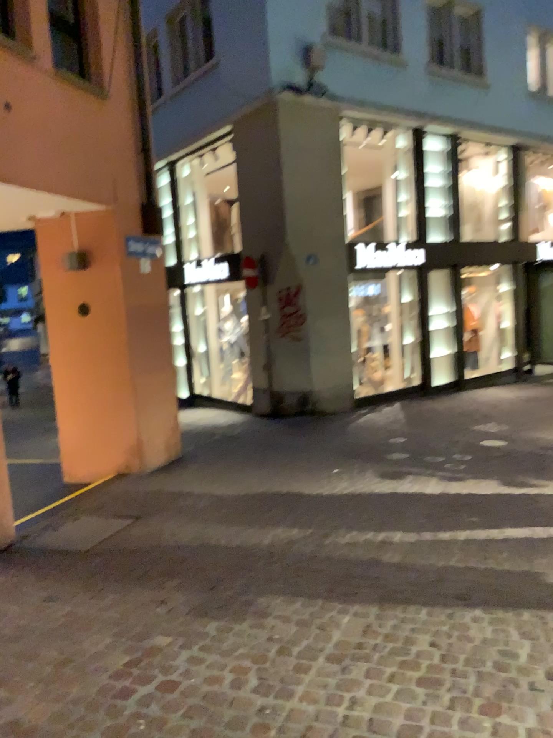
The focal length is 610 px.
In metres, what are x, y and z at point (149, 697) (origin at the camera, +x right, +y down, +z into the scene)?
(-0.50, 1.34, 2.44)

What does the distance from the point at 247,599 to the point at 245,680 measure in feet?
2.60

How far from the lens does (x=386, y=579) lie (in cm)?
354

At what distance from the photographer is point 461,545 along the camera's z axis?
403 cm

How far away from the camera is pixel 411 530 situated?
4.35 meters

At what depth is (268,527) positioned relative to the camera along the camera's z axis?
454 cm

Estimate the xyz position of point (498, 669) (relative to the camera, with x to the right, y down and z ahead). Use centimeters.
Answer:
(93, 129, 257)

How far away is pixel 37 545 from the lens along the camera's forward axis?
4285 mm

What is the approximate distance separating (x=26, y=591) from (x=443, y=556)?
251cm

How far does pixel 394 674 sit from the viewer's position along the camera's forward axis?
2.56 m

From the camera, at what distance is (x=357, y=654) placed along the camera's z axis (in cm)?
274

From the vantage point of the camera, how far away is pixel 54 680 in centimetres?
259

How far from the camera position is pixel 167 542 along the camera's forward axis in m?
4.29

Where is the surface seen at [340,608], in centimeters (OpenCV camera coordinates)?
(34, 129, 320)
